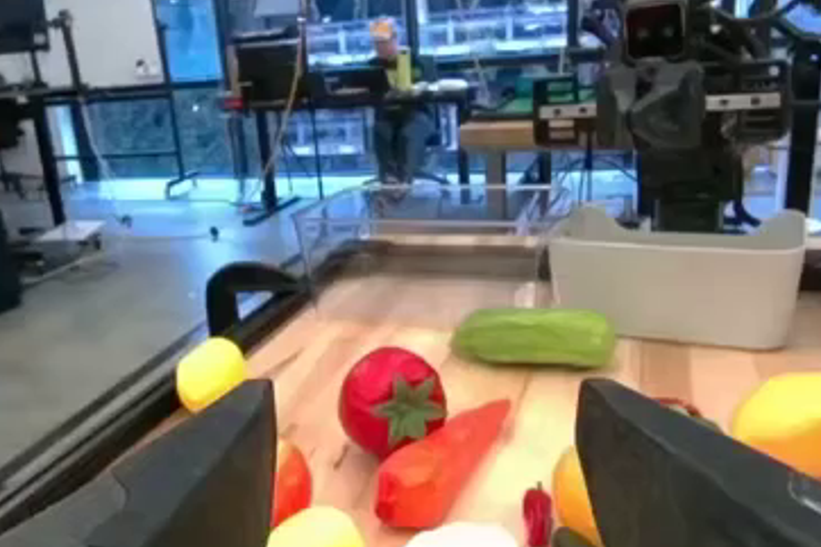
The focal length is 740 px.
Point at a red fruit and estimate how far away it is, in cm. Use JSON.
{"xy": [393, 402], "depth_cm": 43.0}
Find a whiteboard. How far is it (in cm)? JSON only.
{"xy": [107, 1], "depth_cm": 440.0}
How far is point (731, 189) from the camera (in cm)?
65.7
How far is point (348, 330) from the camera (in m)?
0.671
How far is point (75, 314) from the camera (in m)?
3.374
